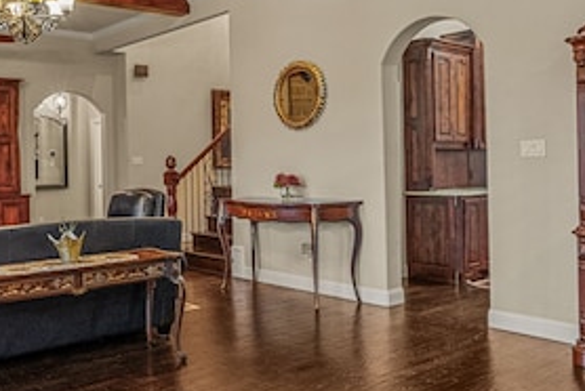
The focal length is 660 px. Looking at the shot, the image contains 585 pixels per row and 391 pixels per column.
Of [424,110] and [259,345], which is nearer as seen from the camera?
[259,345]

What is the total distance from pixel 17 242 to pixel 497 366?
9.26ft

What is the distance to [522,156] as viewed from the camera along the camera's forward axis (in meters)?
4.63

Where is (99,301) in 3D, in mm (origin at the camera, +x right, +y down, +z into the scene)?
(-1243, 680, 4107)

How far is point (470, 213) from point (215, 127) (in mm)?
4432

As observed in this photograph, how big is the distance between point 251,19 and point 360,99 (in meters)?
1.59

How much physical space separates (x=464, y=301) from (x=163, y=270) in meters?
2.85

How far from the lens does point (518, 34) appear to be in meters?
4.58

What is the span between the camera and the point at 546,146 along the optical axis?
4514 millimetres

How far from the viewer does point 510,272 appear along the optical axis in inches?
187

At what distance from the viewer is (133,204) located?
232 inches

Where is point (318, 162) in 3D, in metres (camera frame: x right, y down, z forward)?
(0.20, -0.30, 5.92)

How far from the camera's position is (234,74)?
6.57 meters

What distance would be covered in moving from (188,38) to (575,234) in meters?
6.77

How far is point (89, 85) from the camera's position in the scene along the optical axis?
887 cm

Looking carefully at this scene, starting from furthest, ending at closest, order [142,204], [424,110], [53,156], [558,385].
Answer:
1. [53,156]
2. [424,110]
3. [142,204]
4. [558,385]

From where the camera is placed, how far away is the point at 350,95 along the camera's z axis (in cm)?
561

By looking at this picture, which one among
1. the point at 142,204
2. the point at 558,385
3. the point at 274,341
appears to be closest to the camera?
the point at 558,385

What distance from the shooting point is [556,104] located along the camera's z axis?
4.44m

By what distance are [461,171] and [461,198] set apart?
102cm

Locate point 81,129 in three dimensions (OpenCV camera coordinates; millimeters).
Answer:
(-3414, -1066, 10124)

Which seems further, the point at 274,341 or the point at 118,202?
the point at 118,202

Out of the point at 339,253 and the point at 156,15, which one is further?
the point at 156,15
